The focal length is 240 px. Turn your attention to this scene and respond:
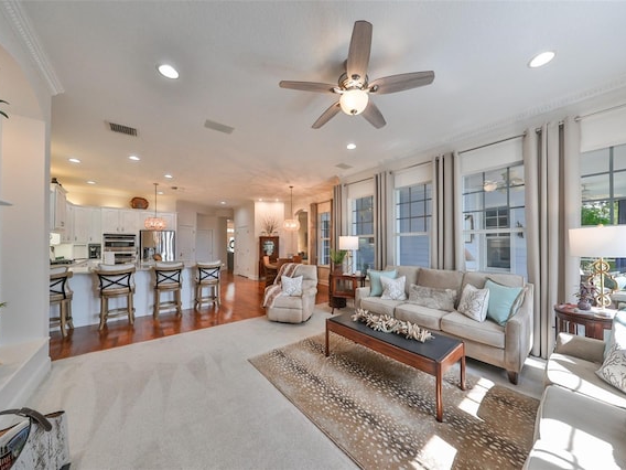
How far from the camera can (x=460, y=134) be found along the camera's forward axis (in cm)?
356

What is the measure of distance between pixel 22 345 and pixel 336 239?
490 cm

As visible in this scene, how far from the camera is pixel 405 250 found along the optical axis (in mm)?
4758

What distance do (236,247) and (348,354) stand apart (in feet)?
26.0

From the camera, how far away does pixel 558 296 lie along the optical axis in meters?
2.74

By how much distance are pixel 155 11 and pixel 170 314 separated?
4.43 meters

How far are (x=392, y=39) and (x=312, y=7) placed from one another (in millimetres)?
668

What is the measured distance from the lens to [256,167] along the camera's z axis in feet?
16.5

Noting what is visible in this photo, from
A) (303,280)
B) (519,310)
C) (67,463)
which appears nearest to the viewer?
(67,463)

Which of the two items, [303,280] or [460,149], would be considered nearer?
[460,149]

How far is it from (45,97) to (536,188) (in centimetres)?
544

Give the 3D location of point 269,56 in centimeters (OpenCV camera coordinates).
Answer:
(-37, -153, 208)

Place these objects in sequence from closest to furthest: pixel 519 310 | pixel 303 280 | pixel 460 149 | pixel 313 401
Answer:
pixel 313 401 → pixel 519 310 → pixel 460 149 → pixel 303 280

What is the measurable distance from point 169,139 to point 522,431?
16.9ft

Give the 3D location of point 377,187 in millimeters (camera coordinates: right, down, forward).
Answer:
(1329, -977, 4878)

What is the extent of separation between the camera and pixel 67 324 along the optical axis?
3682 millimetres

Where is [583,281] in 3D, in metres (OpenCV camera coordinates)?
(3.11, 0.54, 2.66)

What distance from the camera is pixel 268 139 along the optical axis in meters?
3.77

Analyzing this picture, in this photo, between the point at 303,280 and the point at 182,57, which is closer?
the point at 182,57

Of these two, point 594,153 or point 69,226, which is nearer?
point 594,153

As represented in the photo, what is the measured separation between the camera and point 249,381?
2.41m

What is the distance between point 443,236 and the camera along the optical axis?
3795 millimetres

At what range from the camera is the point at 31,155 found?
2.46 meters
